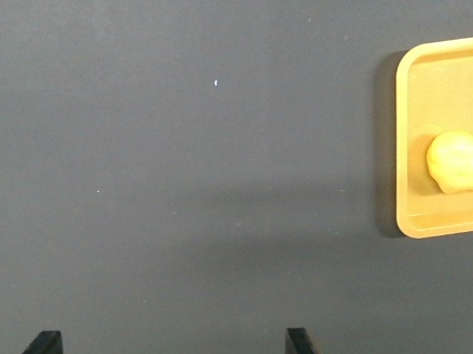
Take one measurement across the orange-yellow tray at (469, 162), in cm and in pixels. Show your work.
Actual span ≈ 26.6 cm
Edge pixels: (469, 39), (469, 231)
Span in the image = 231 - 39 = 192 px
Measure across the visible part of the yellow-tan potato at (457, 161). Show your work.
Actual span ≈ 8.4 cm
Edge pixels: (453, 132), (462, 191)
Span in the image = √((462 - 453)² + (191 - 132)²) = 60 px
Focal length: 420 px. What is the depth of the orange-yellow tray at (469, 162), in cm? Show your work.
Distance = focal length × actual span / span in the image = 420 × 26.6 / 192 = 58.2 cm
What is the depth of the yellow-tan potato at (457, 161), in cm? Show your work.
Distance = focal length × actual span / span in the image = 420 × 8.4 / 60 = 58.8 cm
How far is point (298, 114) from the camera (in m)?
0.572
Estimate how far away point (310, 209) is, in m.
0.612
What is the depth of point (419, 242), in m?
0.632
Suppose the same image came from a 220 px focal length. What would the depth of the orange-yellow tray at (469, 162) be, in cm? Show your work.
Distance = focal length × actual span / span in the image = 220 × 26.6 / 192 = 30.5 cm
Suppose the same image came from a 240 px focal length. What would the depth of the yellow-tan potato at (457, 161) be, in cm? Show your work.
Distance = focal length × actual span / span in the image = 240 × 8.4 / 60 = 33.6 cm
